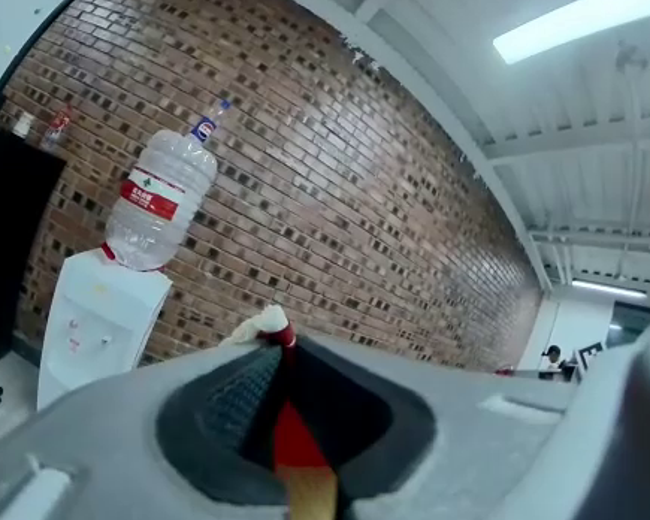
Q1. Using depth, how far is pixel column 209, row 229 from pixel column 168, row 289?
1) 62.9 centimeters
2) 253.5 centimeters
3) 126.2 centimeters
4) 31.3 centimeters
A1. 4)

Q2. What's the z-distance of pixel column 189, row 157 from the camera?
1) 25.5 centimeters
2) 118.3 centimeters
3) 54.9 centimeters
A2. 3)

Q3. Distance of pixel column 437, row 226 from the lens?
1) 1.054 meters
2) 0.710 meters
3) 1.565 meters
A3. 3)

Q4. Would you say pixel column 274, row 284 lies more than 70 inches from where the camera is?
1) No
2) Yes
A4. 1)

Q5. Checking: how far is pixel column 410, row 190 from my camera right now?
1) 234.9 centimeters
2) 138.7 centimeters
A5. 2)

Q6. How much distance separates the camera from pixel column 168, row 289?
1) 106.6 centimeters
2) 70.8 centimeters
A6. 2)

